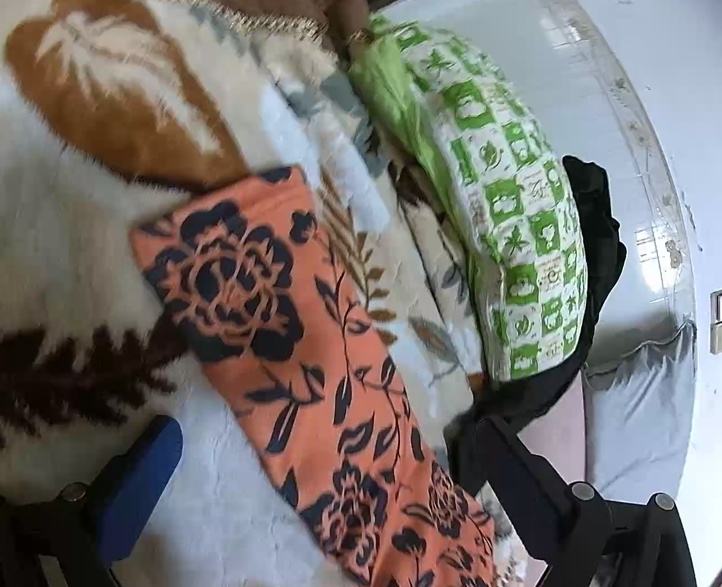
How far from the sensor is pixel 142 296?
9.2cm

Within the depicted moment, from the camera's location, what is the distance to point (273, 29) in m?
0.172

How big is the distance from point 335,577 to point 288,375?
10.6 cm

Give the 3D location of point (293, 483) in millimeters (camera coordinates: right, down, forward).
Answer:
(-26, 76, 121)

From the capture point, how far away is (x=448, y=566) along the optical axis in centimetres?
17.4

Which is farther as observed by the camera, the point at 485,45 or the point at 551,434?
the point at 485,45

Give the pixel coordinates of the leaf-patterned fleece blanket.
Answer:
(20, 224)

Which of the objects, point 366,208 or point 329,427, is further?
point 366,208

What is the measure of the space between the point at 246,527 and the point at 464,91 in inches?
13.10

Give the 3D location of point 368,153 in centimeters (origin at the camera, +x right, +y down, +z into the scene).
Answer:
(0.7, -11.2, 26.1)

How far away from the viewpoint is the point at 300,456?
0.411 feet

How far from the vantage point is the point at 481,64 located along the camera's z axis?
0.278 m

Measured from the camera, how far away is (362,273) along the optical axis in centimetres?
24.0

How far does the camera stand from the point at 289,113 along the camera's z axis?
0.190 metres

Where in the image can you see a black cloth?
(595, 248)

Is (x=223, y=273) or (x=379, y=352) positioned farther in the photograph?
(x=379, y=352)

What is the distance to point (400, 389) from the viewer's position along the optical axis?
216 mm

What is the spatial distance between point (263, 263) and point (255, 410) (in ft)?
0.196

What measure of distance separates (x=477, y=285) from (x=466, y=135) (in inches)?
6.26
